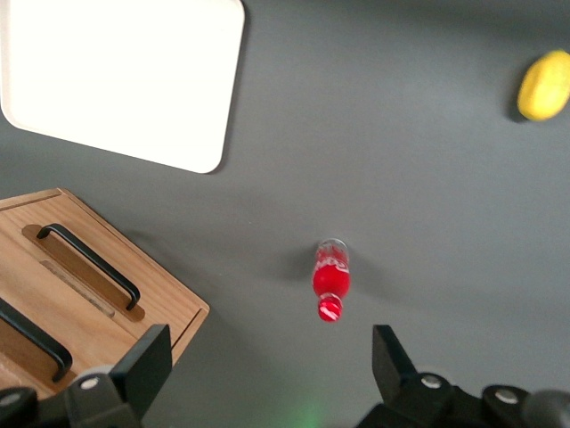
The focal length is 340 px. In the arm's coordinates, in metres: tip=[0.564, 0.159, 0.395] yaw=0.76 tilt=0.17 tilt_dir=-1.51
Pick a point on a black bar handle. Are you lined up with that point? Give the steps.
Black bar handle: at (38, 337)
Where the gripper would land: (311, 182)
Gap right in the image: about -0.263 m
Gap up in the image: about -0.113 m
Image right, in the arm's axes = (cos(yaw), sin(yaw)) = (cos(0.76), sin(0.76)) = (0.725, 0.689)
Image up, in the arm's axes = (-sin(yaw), cos(yaw)) = (-0.689, 0.725)
Move = gap right * image right + gap up * image up = -0.263 * (0.725, 0.689) + (-0.113) * (-0.689, 0.725) = (-0.113, -0.263) m
Target = tip + move = (0.564, 0.159) + (-0.113, -0.263) = (0.451, -0.104) m
Distance to move = sqrt((-0.113)^2 + (-0.263)^2) = 0.286 m
Lined up (within 0.02 m)? 0.286 >= 0.02, so no
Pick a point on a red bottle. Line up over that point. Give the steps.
Red bottle: at (329, 281)
Where the gripper would land: (311, 182)
Gap right in the image: about 0.030 m
Gap up in the image: about -0.109 m
Image right, in the arm's axes = (cos(yaw), sin(yaw)) = (cos(0.76), sin(0.76)) = (0.725, 0.689)
Image up, in the arm's axes = (-sin(yaw), cos(yaw)) = (-0.689, 0.725)
Move = gap right * image right + gap up * image up = 0.030 * (0.725, 0.689) + (-0.109) * (-0.689, 0.725) = (0.097, -0.058) m
Target = tip + move = (0.564, 0.159) + (0.097, -0.058) = (0.661, 0.101) m
Distance to move = sqrt(0.097^2 + (-0.058)^2) = 0.113 m
Lined up already (within 0.02 m)? 0.113 >= 0.02, so no
